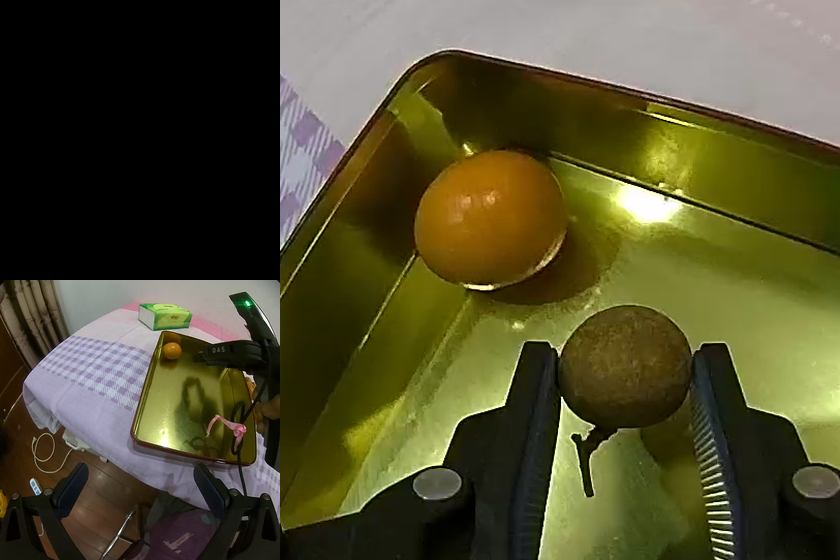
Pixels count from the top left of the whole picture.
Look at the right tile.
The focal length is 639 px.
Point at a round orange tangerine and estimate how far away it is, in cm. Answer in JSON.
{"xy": [490, 219], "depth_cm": 15.1}
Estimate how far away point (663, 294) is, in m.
0.17
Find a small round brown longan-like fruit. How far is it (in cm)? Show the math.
Location: (624, 369)
Edges: (614, 306), (636, 428)
Size in pixels = √((636 - 614)² + (428 - 306)²) = 124 px
True size ≈ 2.3 cm
Depth = focal length × true size / size in pixels = 639 × 2.3 / 124 = 11.9 cm
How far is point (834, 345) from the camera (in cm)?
14.8
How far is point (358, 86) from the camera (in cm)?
23.3
